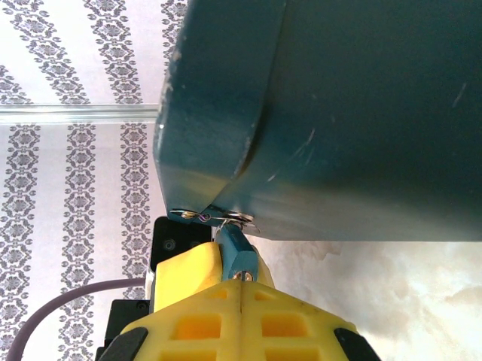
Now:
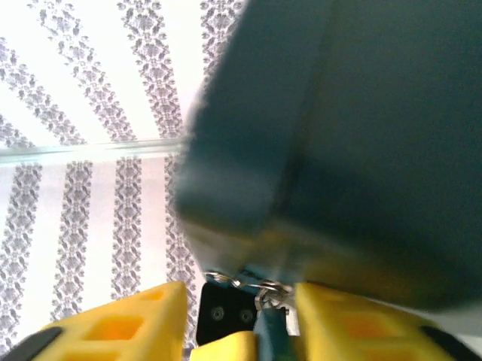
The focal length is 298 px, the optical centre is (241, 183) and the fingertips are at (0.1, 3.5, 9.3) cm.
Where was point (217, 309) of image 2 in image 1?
[169, 241]
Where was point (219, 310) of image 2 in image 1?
[171, 242]
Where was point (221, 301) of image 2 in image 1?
[173, 234]
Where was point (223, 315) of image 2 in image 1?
[174, 246]
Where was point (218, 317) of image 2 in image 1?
[170, 247]
